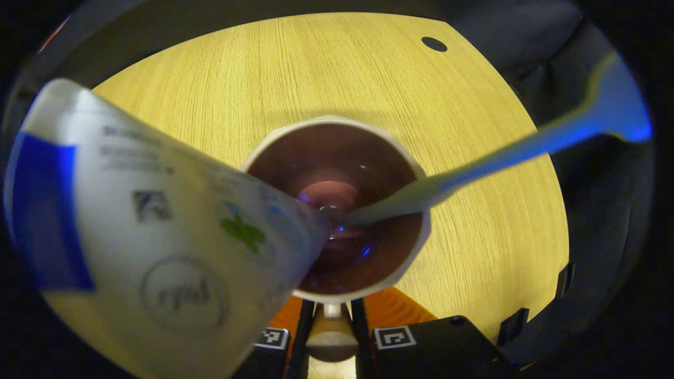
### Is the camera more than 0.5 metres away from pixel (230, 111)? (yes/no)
No.

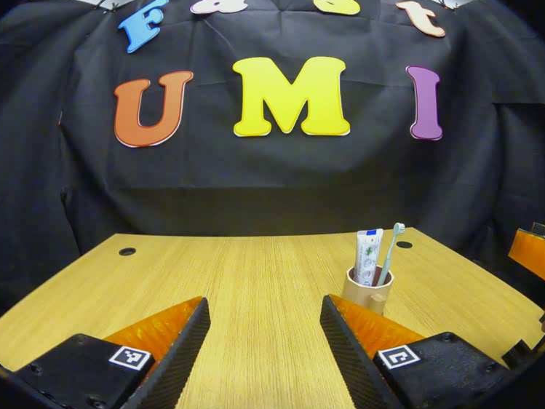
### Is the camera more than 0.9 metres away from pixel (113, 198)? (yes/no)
No.

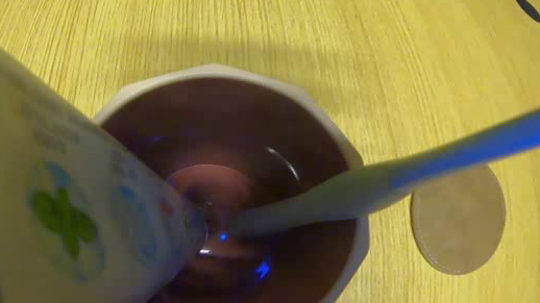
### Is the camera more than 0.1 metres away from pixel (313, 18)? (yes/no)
Yes.

